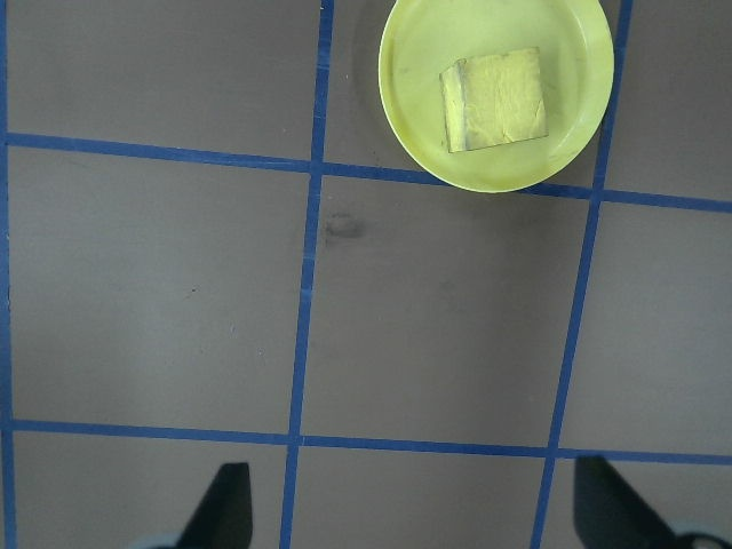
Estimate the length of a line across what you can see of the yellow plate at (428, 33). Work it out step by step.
Actual size ≈ 17.9 cm
Opposite edges: (381, 96), (609, 96)
Size in pixels = 609 - 381 = 228 px
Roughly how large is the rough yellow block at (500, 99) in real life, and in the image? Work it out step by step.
Actual size ≈ 6.9 cm
Opposite edges: (445, 106), (541, 94)
Size in pixels = √((541 - 445)² + (106 - 94)²) = 97 px
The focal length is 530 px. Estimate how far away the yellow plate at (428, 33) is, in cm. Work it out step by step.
Depth = focal length · actual size / size in pixels = 530 · 17.9 / 228 = 41.6 cm
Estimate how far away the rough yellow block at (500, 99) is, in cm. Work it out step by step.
Depth = focal length · actual size / size in pixels = 530 · 6.9 / 97 = 37.7 cm
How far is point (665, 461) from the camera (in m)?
0.501
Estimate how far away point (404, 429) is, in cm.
47.4
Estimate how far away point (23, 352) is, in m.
0.435
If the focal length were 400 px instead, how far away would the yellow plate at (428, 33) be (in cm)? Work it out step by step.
Depth = focal length · actual size / size in pixels = 400 · 17.9 / 228 = 31.4 cm
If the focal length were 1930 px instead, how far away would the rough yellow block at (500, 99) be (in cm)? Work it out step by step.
Depth = focal length · actual size / size in pixels = 1930 · 6.9 / 97 = 137.3 cm
